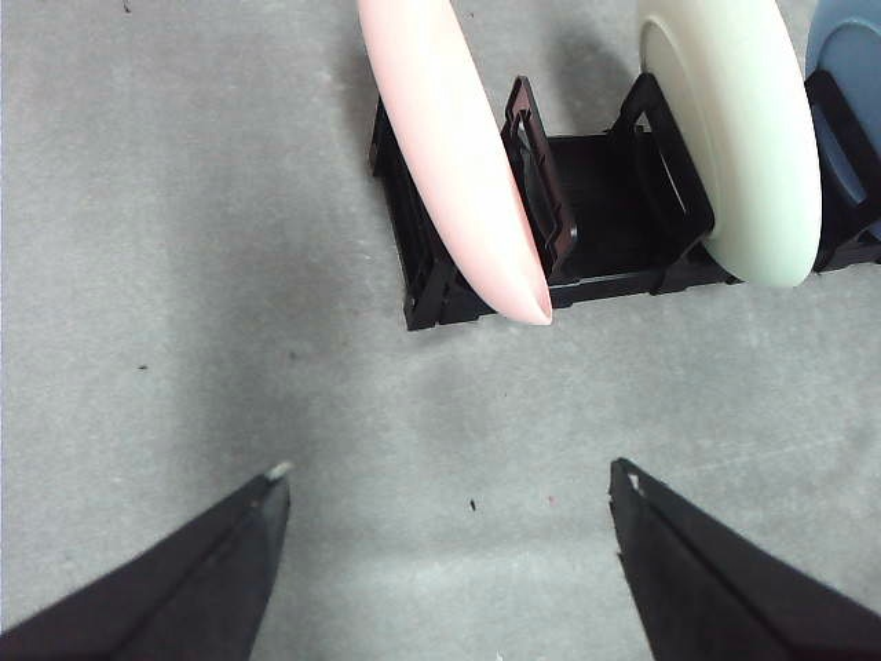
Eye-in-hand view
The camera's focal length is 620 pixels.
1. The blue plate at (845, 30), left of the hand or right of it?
Right.
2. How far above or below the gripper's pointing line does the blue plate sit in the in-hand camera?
I'd say 0.107 meters up.
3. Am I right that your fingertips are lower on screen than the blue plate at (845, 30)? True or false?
True.
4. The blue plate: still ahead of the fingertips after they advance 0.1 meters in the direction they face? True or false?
true
